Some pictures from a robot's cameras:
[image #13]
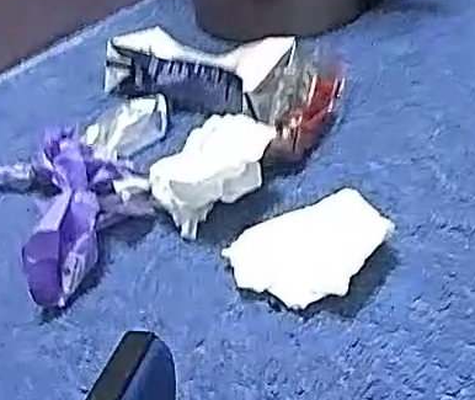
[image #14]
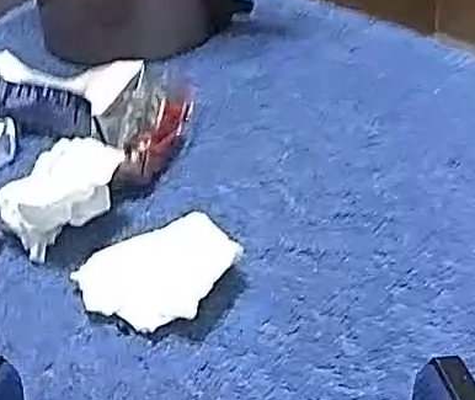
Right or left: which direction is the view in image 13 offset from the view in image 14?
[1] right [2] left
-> 2
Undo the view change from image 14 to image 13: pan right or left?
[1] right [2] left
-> 1
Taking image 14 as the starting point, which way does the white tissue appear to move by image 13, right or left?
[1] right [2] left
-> 1
